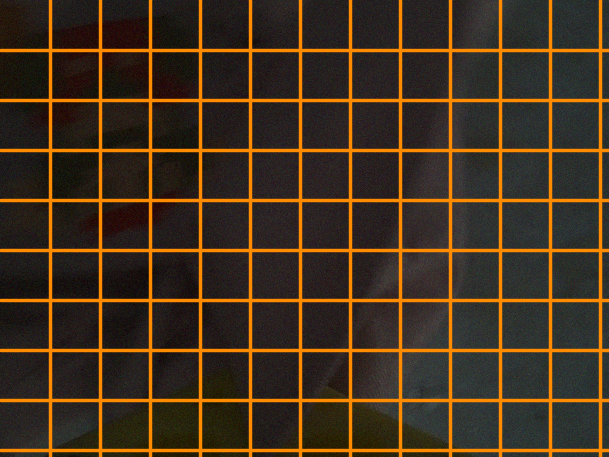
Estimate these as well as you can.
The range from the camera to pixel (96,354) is 0.222 meters.
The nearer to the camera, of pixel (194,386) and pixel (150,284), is pixel (194,386).
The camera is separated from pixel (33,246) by 0.207 meters.
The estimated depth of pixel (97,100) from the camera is 0.220 meters.
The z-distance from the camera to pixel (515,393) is 0.286 meters.
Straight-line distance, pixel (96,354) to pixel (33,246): 0.052 meters.
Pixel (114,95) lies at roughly 0.222 meters from the camera.
